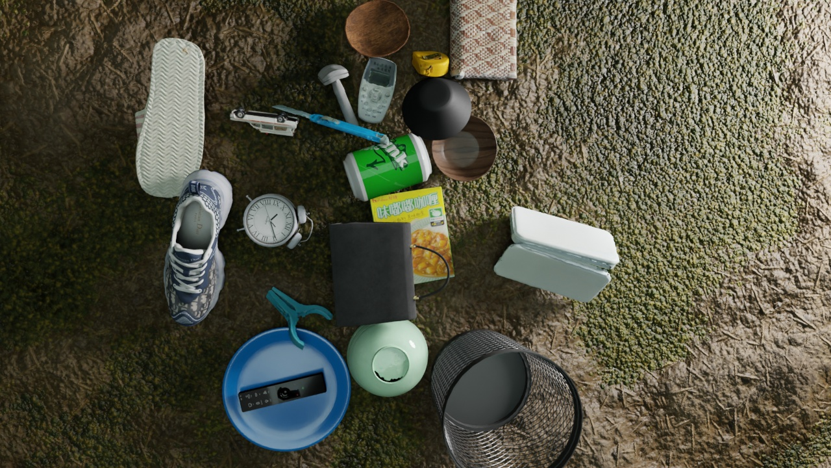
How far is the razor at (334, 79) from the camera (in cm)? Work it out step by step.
Edges: (322, 68), (358, 124)
Actual span parallel to the image plane ≈ 11.6 cm
Span in pixels = √((358 - 322)² + (124 - 68)²) = 67 px
Focal length ≈ 600 px
Depth = focal length · actual span / span in pixels = 600 · 11.6 / 67 = 103.9 cm
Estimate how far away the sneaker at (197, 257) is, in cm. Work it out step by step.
Edges: (204, 169), (189, 326)
Actual span parallel to the image plane ≈ 25.7 cm
Span in pixels = √((204 - 189)² + (326 - 169)²) = 158 px
Depth = focal length · actual span / span in pixels = 600 · 25.7 / 158 = 97.6 cm
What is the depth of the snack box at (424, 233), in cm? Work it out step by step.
Edges: (405, 191), (419, 283)
Actual span parallel to the image plane ≈ 16.9 cm
Span in pixels = √((419 - 405)² + (283 - 191)²) = 93 px
Depth = focal length · actual span / span in pixels = 600 · 16.9 / 93 = 109.0 cm
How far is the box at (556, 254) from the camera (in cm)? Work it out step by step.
Edges: (510, 228), (619, 261)
Actual span parallel to the image plane ≈ 21.2 cm
Span in pixels = √((619 - 510)² + (261 - 228)²) = 114 px
Depth = focal length · actual span / span in pixels = 600 · 21.2 / 114 = 111.6 cm
